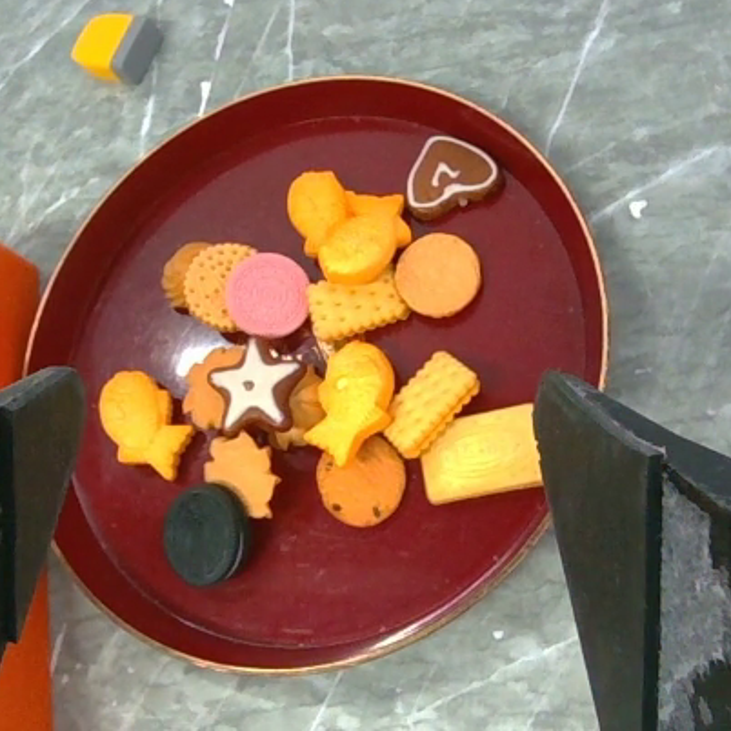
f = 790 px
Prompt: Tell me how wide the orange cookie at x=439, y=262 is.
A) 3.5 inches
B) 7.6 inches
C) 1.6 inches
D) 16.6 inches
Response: C) 1.6 inches

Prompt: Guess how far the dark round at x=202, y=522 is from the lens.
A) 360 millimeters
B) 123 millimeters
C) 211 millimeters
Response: A) 360 millimeters

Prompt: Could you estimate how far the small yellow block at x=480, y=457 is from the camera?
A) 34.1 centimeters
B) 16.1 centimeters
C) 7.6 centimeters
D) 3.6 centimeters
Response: A) 34.1 centimeters

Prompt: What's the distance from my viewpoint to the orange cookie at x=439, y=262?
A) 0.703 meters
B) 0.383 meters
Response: B) 0.383 meters

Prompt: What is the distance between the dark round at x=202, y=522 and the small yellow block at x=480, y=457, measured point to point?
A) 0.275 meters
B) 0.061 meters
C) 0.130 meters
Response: C) 0.130 meters

